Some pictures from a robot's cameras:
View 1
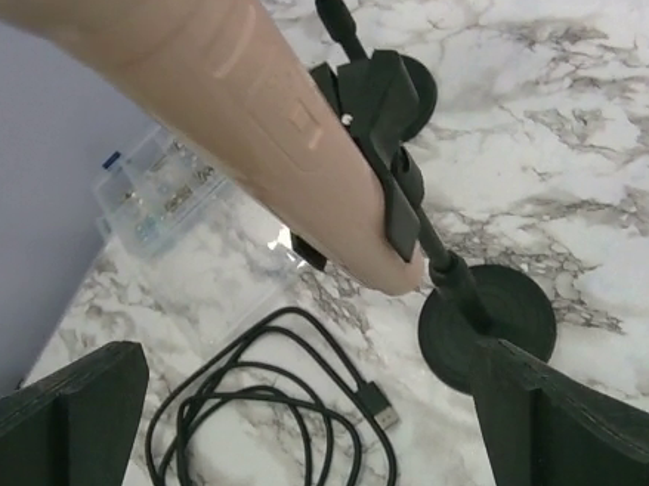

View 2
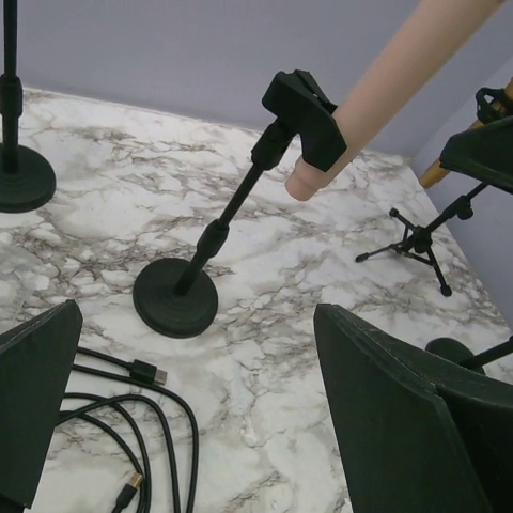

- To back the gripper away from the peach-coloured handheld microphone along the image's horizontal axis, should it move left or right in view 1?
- Right.
